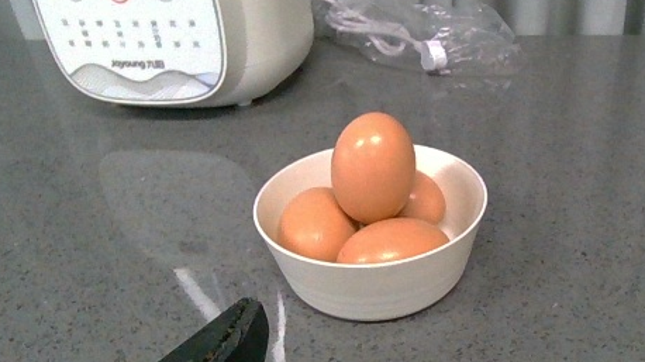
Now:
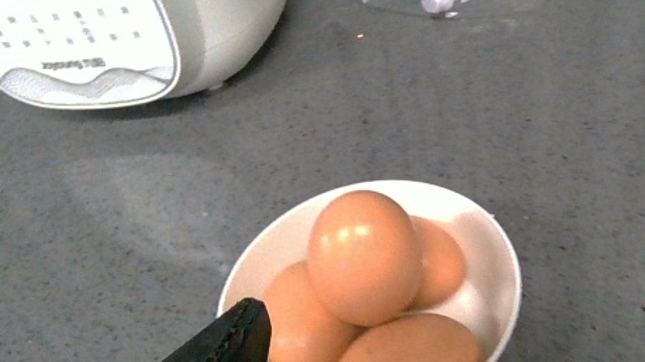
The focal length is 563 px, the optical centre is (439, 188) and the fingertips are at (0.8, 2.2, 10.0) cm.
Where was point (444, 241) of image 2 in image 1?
[430, 185]
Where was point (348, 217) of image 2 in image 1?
[365, 130]
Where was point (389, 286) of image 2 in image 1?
[389, 184]
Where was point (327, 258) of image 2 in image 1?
[345, 161]
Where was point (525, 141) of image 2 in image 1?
[499, 152]
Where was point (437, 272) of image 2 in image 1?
[422, 206]
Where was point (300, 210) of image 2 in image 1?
[319, 155]
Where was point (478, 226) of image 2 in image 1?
[457, 175]
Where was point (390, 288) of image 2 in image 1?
[390, 185]
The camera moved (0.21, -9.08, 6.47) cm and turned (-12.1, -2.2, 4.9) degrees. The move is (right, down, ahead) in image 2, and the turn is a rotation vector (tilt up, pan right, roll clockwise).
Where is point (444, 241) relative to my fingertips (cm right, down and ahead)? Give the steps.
Same point in image 1: (430, 185)
Lens distortion: small
Without the rotation = (430, 185) rotated by (12.1, 2.2, -4.9) degrees = (446, 64)
Disparity in y = 64 - 241 = -177 px
Pixels from centre = 64 - 188 = -124 px
Depth = (focal length · move down - pixels from centre · move ahead) / disparity = (563 · (-9.08) - (-124) · 6.47) / (-177) = (-5112.04 - (-802.28)) / (-177) = -4309.76 / (-177) = 24.3 cm
Right of the camera = (x - centre x) · depth / focal length = (444 - 439) · 24.3 / 563 = 0.2 cm
Down from the camera = (y - centre y) · depth / focal length = (241 - 188) · 24.3 / 563 = 2.3 cm
From the fingertips = (right, down, depth) - fingertips = (0.2, 2.3, 24.3) - (0.8, 2.2, 10.0) = (-0.6, 0.1, 14.3) cm
Between the fingers? no
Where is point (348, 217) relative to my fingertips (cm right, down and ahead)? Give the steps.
Same point in image 1: (365, 130)
Lens distortion: small
Without the rotation = (365, 130) rotated by (12.1, 2.2, -4.9) degrees = (374, 12)
Disparity in y = 12 - 217 = -205 px
Pixels from centre = 12 - 188 = -176 px
Depth = (focal length · move down - pixels from centre · move ahead) / disparity = (563 · (-9.08) - (-176) · 6.47) / (-205) = (-5112.04 - (-1138.72)) / (-205) = -3973.32 / (-205) = 19.4 cm
Right of the camera = (x - centre x) · depth / focal length = (348 - 439) · 19.4 / 563 = -3.1 cm
Down from the camera = (y - centre y) · depth / focal length = (217 - 188) · 19.4 / 563 = 1.0 cm
From the fingertips = (right, down, depth) - fingertips = (-3.1, 1.0, 19.4) - (0.8, 2.2, 10.0) = (-3.9, -1.2, 9.4) cm
Between the fingers? no
